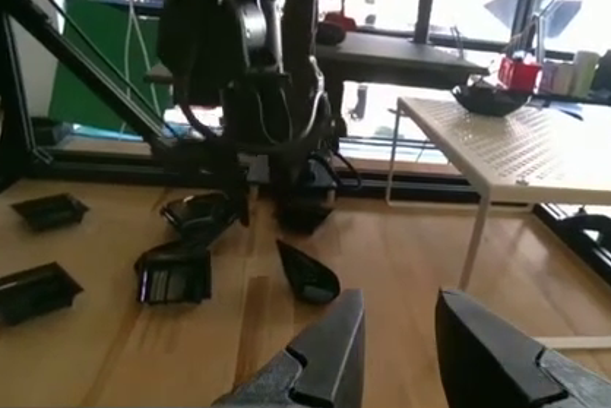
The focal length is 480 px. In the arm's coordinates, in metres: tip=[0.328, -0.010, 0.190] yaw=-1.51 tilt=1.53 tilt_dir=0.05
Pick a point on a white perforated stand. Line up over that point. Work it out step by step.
White perforated stand: at (528, 157)
Where the gripper would land: below the image
Gap right in the image ≈ 0.143 m
Gap up in the image ≈ 0.318 m
Image right, in the arm's axes = (cos(yaw), sin(yaw)) = (cos(-1.51), sin(-1.51)) = (0.061, -0.998)
Image up, in the arm's axes = (-sin(yaw), cos(yaw)) = (0.998, 0.061)
Move = gap right × image right + gap up × image up = 0.143 × (0.061, -0.998) + 0.318 × (0.998, 0.061) = (0.326, -0.123) m
Goal = tip + move = (0.328, -0.010) + (0.326, -0.123) = (0.654, -0.133) m
Distance to move = √(0.326² + (-0.123)²) = 0.348 m
Lined up to begin with (within 0.02 m)? 0.348 ≥ 0.02, so no
